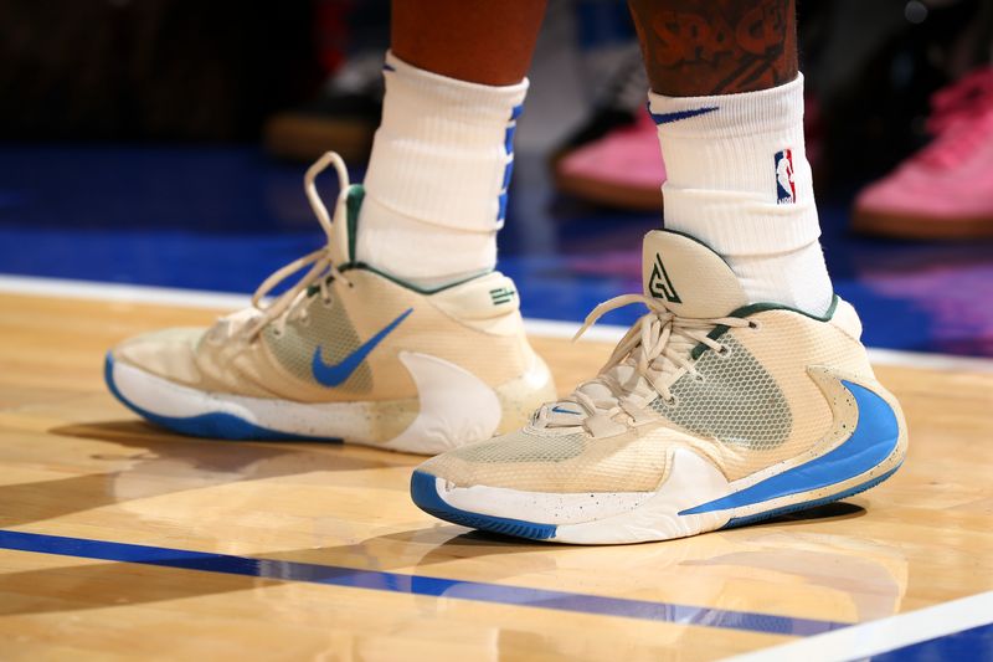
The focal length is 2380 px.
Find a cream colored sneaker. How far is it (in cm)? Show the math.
Position in the image: (687, 420)
Endpoints: (415, 502), (869, 368)
Apparent size = sqrt((869 - 415)**2 + (502 - 368)**2) = 473 px
Actual size ~ 31.5 cm
Depth = focal length * actual size / apparent size = 2380 * 31.5 / 473 = 158.5 cm
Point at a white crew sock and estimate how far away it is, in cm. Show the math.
Position in the image: (747, 190)
Endpoints: (700, 98), (807, 312)
Apparent size = sqrt((807 - 700)**2 + (312 - 98)**2) = 239 px
Actual size ~ 15.7 cm
Depth = focal length * actual size / apparent size = 2380 * 15.7 / 239 = 156.3 cm
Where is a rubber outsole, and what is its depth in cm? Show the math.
Position in the image: (549, 533)
Endpoints: (418, 507), (899, 466)
Apparent size = sqrt((899 - 418)**2 + (507 - 466)**2) = 483 px
Actual size ~ 31.5 cm
Depth = focal length * actual size / apparent size = 2380 * 31.5 / 483 = 155.2 cm
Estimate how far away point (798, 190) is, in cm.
157.7
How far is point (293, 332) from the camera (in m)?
1.830
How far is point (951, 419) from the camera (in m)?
1.890
